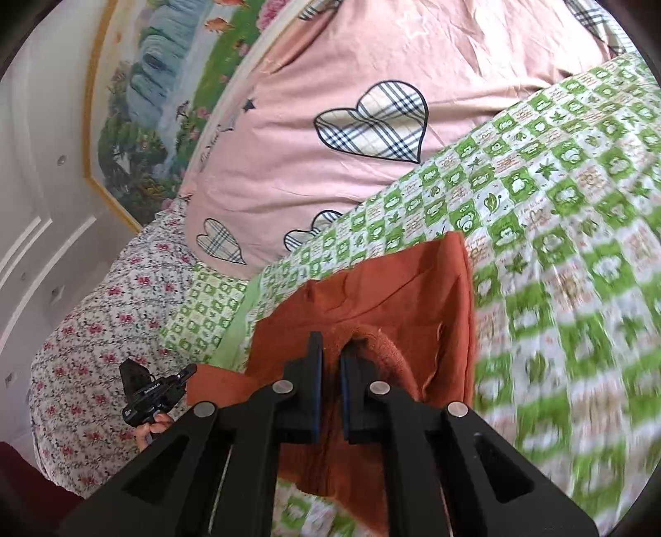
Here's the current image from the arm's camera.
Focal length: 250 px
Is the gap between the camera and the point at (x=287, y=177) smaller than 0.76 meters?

Yes

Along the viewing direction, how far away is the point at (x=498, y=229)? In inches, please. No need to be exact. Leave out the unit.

9

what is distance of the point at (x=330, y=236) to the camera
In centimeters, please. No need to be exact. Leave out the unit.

53

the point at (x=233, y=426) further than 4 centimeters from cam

Yes

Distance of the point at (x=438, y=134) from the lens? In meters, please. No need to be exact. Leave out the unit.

0.36

